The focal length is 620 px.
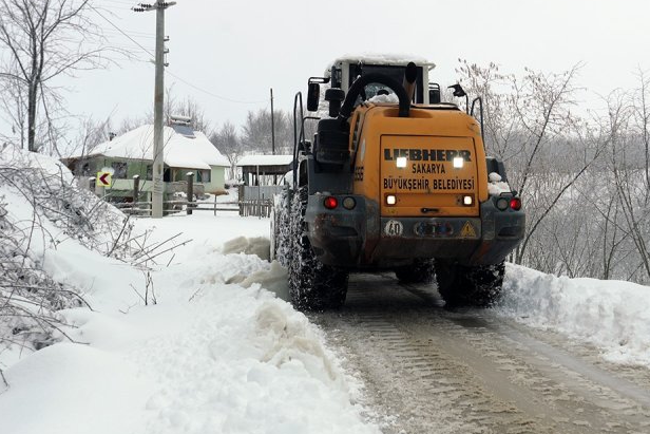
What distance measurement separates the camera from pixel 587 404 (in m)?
4.06

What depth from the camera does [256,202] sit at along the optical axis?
25.9 meters

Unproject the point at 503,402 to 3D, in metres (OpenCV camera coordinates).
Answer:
(1.23, 1.28, 4.20)

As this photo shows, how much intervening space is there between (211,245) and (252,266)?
3.64m

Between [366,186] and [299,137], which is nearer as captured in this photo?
[366,186]

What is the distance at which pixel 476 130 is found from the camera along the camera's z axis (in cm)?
688

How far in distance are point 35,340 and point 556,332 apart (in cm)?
474

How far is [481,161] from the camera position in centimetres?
683

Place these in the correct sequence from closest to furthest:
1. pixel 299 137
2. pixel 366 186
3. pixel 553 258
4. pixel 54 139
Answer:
pixel 366 186
pixel 299 137
pixel 54 139
pixel 553 258

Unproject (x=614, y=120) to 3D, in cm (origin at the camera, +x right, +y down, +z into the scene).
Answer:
(603, -199, 1214)

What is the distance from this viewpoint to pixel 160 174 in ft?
70.1

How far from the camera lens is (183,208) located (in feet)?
102

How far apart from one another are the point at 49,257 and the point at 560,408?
17.9 feet

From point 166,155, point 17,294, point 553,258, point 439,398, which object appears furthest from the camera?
point 166,155

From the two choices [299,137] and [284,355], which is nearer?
[284,355]

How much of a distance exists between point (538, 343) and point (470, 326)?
99cm

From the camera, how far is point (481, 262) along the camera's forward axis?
23.6ft

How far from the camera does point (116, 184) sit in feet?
121

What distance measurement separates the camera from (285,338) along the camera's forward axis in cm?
519

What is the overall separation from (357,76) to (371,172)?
2.36 meters

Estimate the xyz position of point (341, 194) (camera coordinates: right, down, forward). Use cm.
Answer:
(19, -24, 670)

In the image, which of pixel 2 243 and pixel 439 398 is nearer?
pixel 439 398

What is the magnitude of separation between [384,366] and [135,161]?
36.2m
